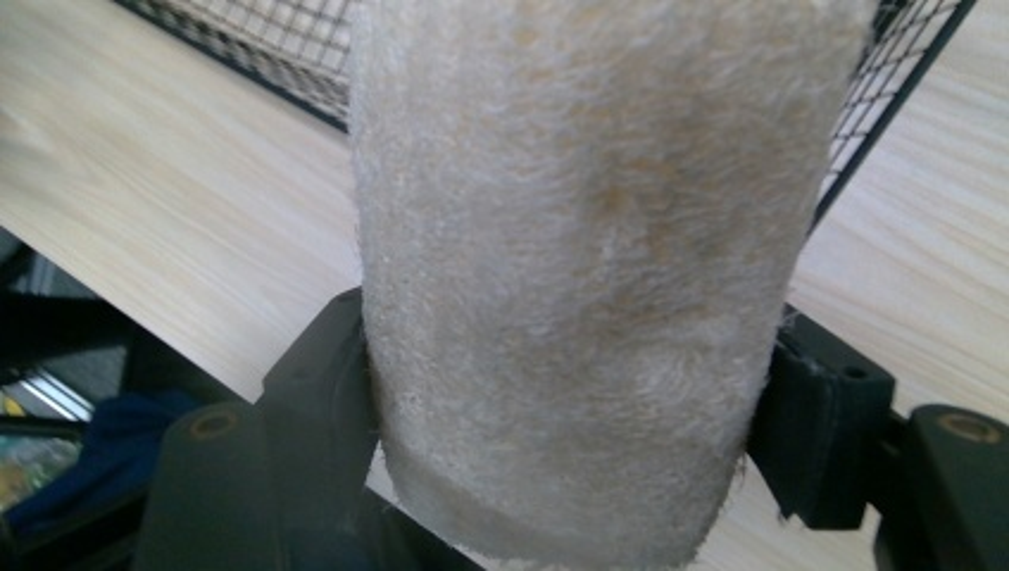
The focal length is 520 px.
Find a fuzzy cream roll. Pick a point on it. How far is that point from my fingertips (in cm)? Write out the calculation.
Where the fingertips would meet: at (544, 315), depth ≈ 11.2 cm
Fuzzy cream roll: at (591, 136), depth ≈ 4.9 cm
Forward = object depth − fingertip depth = 4.9 − 11.2 = -6.3 cm
Right of the fingertips ≈ 0.0 cm
Down from the fingertips ≈ -2.1 cm
Distance = √(forward² + right² + down²) = √((-6.3)² + 0.0² + (-2.1)²) = 6.6 cm
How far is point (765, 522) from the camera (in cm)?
25.0
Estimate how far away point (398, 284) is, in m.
0.065
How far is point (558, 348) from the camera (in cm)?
6.0
